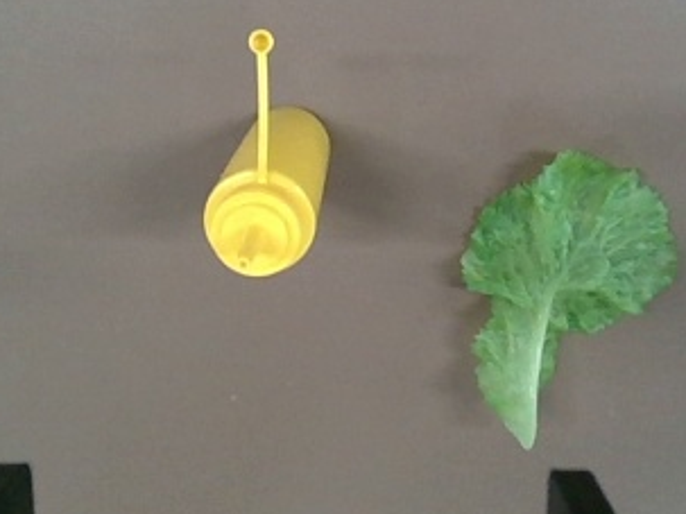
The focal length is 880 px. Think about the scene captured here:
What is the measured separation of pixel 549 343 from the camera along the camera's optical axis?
532 millimetres

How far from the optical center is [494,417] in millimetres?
565

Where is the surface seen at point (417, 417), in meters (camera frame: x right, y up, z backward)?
(0.047, -0.100, -0.566)

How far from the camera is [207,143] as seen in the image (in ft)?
1.654

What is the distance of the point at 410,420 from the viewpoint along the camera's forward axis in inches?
22.32

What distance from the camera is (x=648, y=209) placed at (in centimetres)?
50.6

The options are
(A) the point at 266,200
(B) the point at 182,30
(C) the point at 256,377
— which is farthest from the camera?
(C) the point at 256,377

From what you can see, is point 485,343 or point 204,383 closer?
point 485,343

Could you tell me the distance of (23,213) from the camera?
0.523 metres

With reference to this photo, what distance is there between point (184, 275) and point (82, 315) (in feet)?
0.230

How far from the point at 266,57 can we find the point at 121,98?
0.105 meters

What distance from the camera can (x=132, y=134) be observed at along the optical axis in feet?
1.652

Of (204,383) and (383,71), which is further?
(204,383)

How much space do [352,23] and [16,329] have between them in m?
0.280

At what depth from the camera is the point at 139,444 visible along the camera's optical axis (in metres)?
0.578

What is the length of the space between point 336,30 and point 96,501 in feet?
1.137

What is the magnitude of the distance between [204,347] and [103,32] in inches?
7.85

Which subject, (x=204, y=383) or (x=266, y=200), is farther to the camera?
(x=204, y=383)

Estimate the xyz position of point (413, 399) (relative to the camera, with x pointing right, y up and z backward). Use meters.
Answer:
(0.044, -0.088, -0.562)

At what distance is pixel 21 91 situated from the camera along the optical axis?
0.496 meters

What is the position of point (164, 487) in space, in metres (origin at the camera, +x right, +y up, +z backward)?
(-0.116, -0.149, -0.589)

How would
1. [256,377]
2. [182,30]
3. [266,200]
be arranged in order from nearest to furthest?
[266,200] < [182,30] < [256,377]

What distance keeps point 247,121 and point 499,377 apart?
8.20 inches
